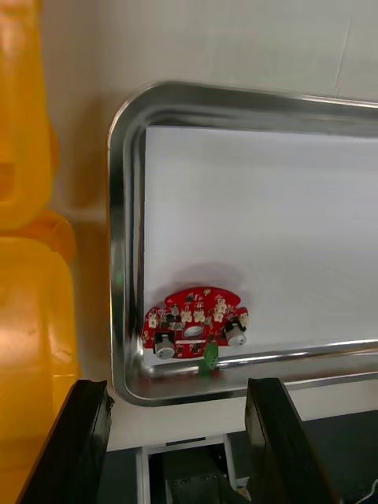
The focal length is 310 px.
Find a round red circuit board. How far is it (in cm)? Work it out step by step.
Pixel: (185, 324)
Opposite edges: (144, 322), (247, 322)
Span in pixels = 247 − 144 = 103 px
Physical span ≈ 8.9 cm
Depth = focal length × physical span ÷ span in pixels = 310 × 8.9 ÷ 103 = 26.8 cm
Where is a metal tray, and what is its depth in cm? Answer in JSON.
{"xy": [126, 146], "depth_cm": 18.0}
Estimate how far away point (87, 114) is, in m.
0.193
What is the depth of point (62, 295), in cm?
16.8
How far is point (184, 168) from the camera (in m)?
0.217
